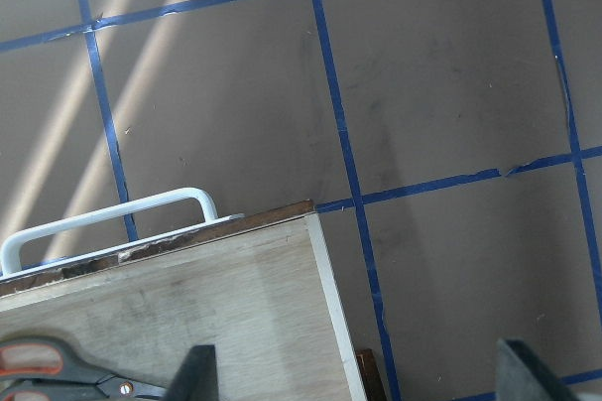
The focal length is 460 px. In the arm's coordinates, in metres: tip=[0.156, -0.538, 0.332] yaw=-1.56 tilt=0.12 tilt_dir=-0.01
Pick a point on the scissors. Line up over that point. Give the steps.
Scissors: pixel (54, 378)
Where the gripper would land: (333, 245)
Gap right in the image: about -0.229 m
Gap up in the image: about -0.088 m
Image right, in the arm's axes = (cos(yaw), sin(yaw)) = (cos(-1.56), sin(-1.56)) = (0.011, -1.000)
Image up, in the arm's axes = (-sin(yaw), cos(yaw)) = (1.000, 0.011)
Move = gap right * image right + gap up * image up = -0.229 * (0.011, -1.000) + (-0.088) * (1.000, 0.011) = (-0.091, 0.228) m
Goal = tip + move = (0.156, -0.538) + (-0.091, 0.228) = (0.065, -0.310) m
Distance to move = sqrt((-0.091)^2 + 0.228^2) = 0.245 m
Lined up already (within 0.02 m)? 0.245 >= 0.02, so no
